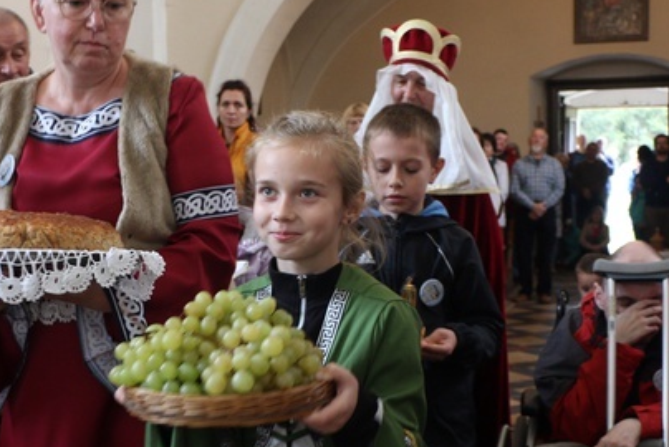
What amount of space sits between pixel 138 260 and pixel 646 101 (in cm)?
1882

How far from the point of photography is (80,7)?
2.01m

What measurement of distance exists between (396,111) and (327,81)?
44.8ft

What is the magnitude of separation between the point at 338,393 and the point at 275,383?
5.3 inches

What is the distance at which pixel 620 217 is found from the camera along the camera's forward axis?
1945cm

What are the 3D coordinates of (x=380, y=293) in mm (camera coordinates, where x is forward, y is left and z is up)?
(1917, -83, -130)

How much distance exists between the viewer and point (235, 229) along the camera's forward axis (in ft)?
7.02

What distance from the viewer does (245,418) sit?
1.47 m

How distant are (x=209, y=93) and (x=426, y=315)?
791 cm

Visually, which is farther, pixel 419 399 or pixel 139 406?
pixel 419 399

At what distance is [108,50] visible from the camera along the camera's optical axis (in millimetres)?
2049

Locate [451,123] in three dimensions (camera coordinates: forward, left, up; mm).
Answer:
(3658, -398, 342)

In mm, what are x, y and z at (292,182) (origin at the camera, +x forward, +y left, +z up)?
(1888, 77, 73)

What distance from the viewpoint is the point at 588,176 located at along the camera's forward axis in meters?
14.7

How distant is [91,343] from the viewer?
79.3 inches

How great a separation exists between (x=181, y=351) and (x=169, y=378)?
0.17 feet

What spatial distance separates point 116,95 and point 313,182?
20.1 inches

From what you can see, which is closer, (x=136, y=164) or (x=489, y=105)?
(x=136, y=164)

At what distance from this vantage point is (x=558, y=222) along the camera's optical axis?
13.1m

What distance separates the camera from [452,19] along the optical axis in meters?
16.3

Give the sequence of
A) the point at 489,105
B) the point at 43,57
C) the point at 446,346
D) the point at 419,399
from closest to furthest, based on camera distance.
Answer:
the point at 419,399
the point at 446,346
the point at 43,57
the point at 489,105

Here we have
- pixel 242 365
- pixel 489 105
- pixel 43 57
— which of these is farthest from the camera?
pixel 489 105

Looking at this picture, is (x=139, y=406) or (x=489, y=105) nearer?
(x=139, y=406)
